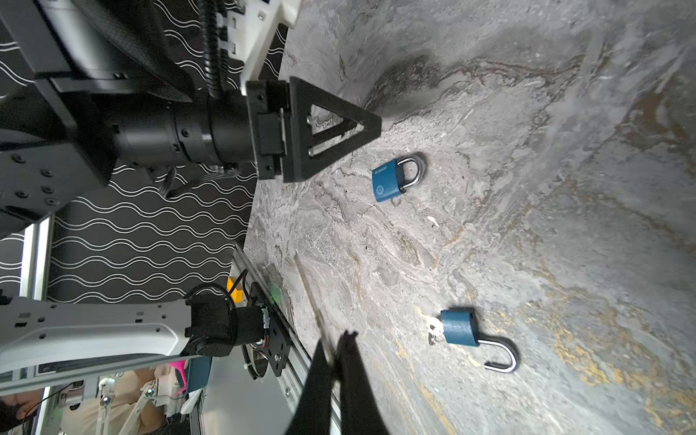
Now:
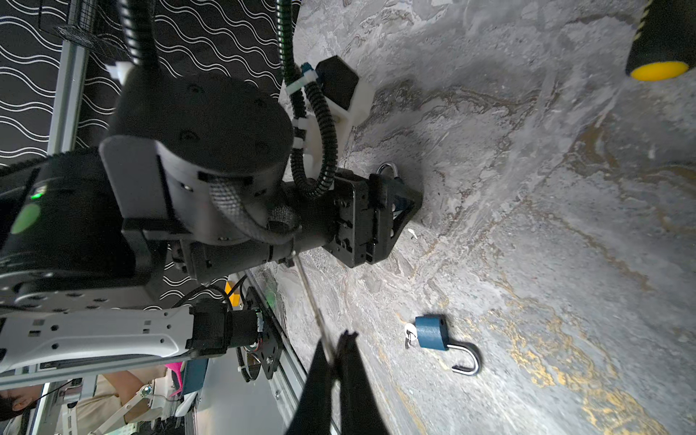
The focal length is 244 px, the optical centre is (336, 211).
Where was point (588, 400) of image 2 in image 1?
[652, 400]
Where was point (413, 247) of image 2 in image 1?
[434, 236]
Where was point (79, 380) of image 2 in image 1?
[81, 382]
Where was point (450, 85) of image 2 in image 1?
[473, 57]
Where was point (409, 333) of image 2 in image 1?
[433, 328]
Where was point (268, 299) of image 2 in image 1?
[273, 294]
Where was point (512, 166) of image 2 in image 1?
[551, 143]
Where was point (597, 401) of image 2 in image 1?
[663, 401]
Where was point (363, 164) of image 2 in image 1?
[373, 149]
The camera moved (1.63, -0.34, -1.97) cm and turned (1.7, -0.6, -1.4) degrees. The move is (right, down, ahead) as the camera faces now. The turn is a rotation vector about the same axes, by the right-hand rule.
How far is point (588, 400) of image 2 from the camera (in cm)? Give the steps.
Same point in image 1: (652, 400)
Lens distortion: small, but non-square pixels can throw off triangulation
Depth ≈ 14.0 cm
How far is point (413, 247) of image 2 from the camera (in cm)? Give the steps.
Same point in image 1: (434, 236)
Lens distortion: small
Without the rotation = (434, 236) rotated by (-1.7, 0.6, 1.4) degrees = (437, 246)
Shift in x = 437 − 413 = 24 px
Pixels from centre = 437 − 336 = 101 px
Depth = (focal length × move right − pixels from centre × move ahead) / shift = (244 × 1.63 − 101 × (-1.97)) / 24 = (397.72 − (-198.97)) / 24 = 596.69 / 24 = 24.9 cm
